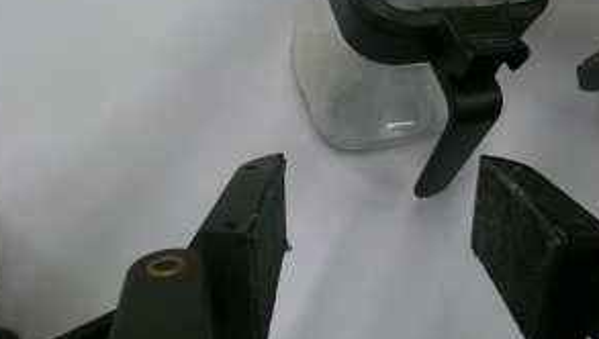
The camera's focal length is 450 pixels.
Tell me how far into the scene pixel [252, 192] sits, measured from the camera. 9.0 cm.
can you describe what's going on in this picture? an open black gripper reaches in from the bottom over a plain pale surface. near the top there's a clear container with a black top and a black lever or handle sticking out, partly cut off by the frame. a bit of another dark object shows at the right edge.
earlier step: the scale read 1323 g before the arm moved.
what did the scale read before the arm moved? the scale read 1323 g.
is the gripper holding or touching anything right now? no, its jaws are open with nothing between them.
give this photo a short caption open gripper near a clear container with black fittings
